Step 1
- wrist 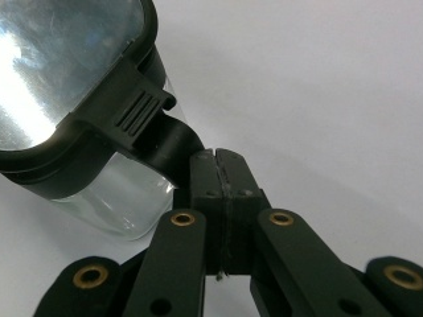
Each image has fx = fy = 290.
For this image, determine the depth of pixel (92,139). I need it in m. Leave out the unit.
0.097

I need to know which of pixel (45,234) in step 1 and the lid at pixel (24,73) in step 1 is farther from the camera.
pixel (45,234) in step 1

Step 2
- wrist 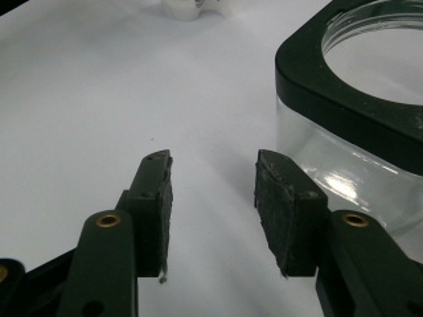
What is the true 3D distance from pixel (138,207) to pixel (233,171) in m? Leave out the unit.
0.112

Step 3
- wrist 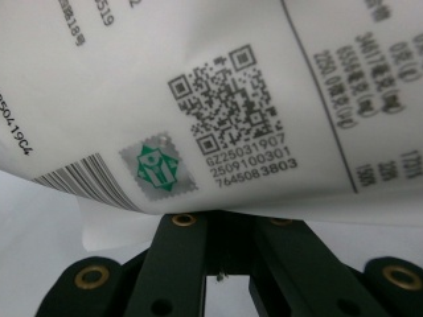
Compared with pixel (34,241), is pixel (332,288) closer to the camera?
yes

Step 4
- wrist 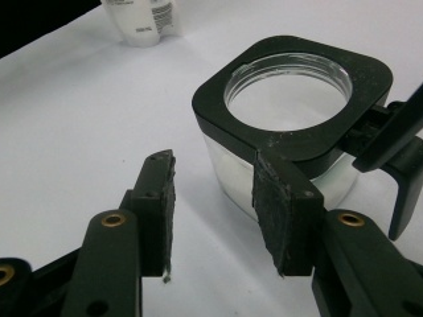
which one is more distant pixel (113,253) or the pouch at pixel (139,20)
pouch at pixel (139,20)

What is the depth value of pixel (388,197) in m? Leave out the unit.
0.179

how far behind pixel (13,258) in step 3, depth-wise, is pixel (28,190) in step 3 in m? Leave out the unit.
0.060

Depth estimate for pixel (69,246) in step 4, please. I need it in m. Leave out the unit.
0.199

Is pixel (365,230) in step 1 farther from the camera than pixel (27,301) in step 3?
no

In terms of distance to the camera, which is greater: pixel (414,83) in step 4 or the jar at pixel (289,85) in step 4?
pixel (414,83) in step 4

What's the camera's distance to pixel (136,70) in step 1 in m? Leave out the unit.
0.087

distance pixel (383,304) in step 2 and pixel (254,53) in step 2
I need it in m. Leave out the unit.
0.213

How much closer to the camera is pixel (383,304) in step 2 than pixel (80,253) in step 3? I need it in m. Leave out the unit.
0.142

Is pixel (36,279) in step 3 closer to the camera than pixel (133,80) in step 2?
yes

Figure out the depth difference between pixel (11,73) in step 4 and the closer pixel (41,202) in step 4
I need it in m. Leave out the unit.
0.159

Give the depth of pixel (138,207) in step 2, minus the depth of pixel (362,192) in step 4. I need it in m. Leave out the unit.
-0.113

